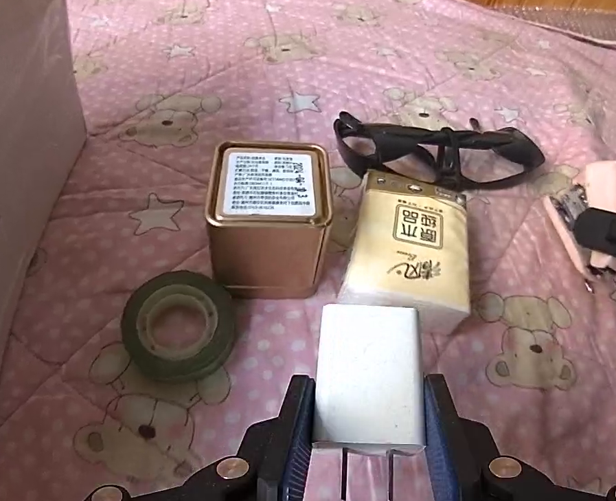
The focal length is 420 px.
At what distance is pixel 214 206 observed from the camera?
0.15 metres

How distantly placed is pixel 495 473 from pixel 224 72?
30.5cm

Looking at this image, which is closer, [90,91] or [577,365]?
[577,365]

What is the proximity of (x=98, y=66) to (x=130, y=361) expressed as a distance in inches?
10.12

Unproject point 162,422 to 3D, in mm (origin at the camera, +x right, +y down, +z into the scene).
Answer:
(-57, 64, 146)

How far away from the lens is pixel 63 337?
0.16 m

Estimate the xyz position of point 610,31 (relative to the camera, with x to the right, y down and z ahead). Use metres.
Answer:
(0.481, -0.378, 0.499)

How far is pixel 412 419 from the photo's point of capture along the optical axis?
0.334 ft

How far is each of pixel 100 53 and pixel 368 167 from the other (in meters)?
0.27

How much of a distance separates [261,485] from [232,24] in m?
0.38

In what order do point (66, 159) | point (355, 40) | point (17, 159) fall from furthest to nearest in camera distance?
point (355, 40) > point (66, 159) > point (17, 159)

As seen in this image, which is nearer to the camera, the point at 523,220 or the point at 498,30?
the point at 523,220

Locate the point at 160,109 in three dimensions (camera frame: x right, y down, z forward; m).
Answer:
(-0.100, -0.094, 0.262)

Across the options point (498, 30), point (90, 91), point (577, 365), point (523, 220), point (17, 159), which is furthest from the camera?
point (498, 30)

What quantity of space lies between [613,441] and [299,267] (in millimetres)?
172

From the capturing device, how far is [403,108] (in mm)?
292

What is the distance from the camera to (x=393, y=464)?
144mm

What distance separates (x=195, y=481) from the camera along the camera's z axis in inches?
2.83

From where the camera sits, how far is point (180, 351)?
0.523ft

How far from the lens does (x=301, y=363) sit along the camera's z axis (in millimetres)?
168

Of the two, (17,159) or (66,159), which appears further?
(66,159)

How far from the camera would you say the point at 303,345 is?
17.3 cm

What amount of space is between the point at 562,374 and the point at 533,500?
0.469 ft
